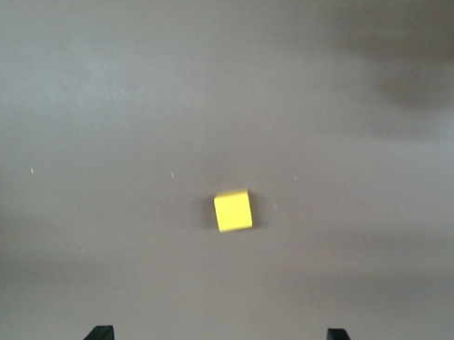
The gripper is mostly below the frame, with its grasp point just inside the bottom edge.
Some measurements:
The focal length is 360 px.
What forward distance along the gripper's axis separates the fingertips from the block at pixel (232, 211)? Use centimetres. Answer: Roughly 36.5 centimetres.
